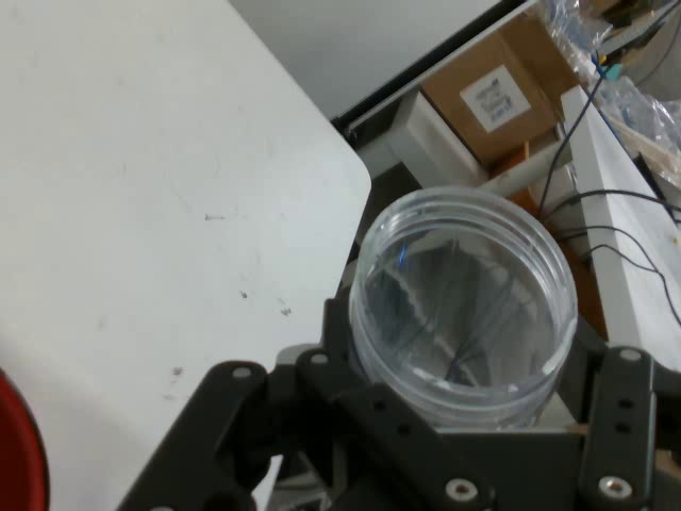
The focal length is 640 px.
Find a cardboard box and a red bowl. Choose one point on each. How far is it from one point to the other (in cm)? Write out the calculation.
Cardboard box: at (500, 92), depth ≈ 121.0 cm
Red bowl: at (16, 447), depth ≈ 29.5 cm
Difference in the image plane ≈ 59.3 cm
Depth difference = 121.0 − 29.5 = 91.5 cm
Total distance = √(difference in the image plane² + depth difference²) = √(59.3² + 91.5²) = 109.0 cm
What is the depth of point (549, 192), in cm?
119.2
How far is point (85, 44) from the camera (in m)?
0.505
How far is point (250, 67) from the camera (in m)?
0.666
